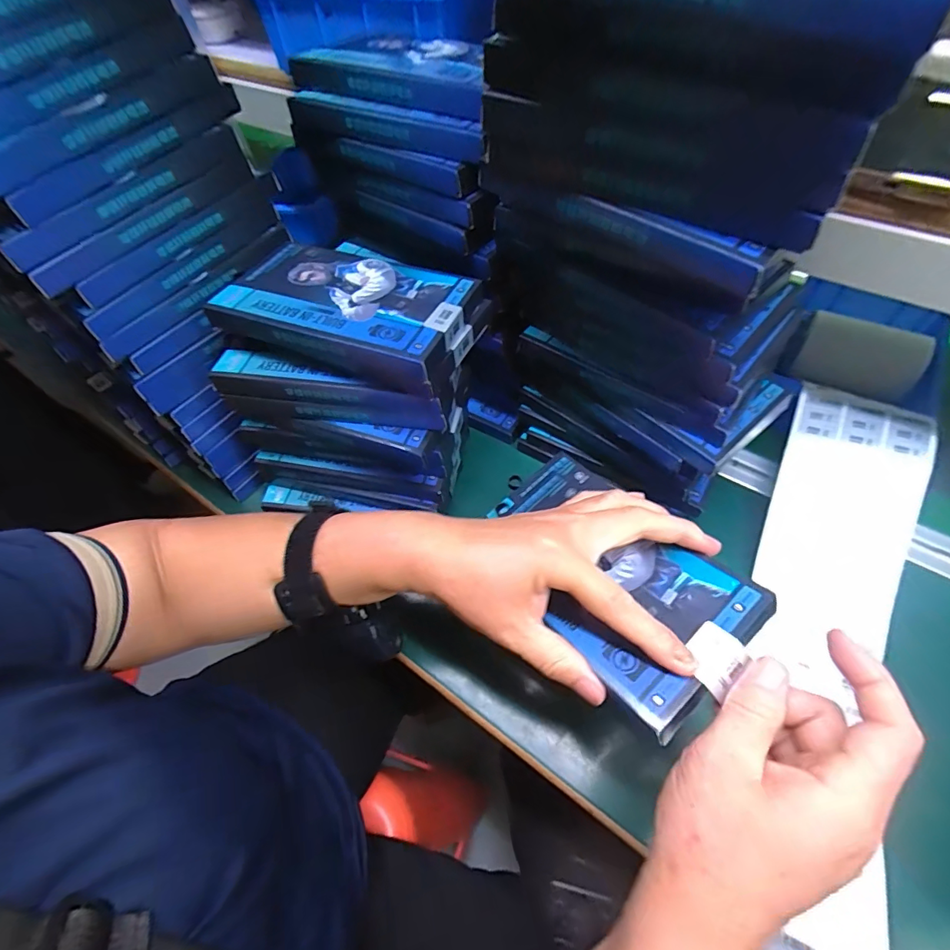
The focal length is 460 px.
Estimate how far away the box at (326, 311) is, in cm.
32.8
